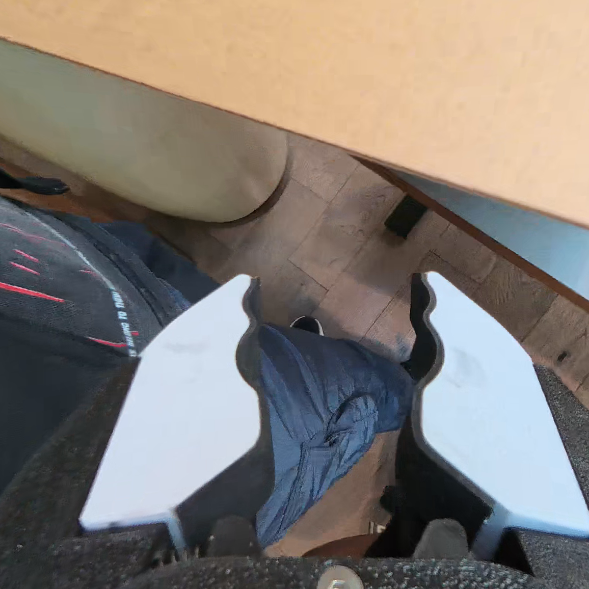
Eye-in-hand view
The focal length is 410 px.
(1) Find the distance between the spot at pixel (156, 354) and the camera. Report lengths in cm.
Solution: 9.5 centimetres
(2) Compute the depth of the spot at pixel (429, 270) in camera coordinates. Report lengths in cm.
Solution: 109.2 centimetres
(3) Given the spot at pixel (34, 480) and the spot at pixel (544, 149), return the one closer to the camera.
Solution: The spot at pixel (34, 480)
